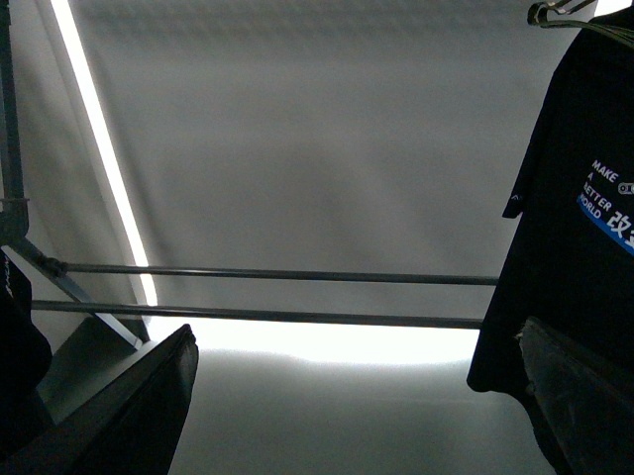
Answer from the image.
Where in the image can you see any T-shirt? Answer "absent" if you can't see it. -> (564, 197)
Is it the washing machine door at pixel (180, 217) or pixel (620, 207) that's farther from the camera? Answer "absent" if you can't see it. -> absent
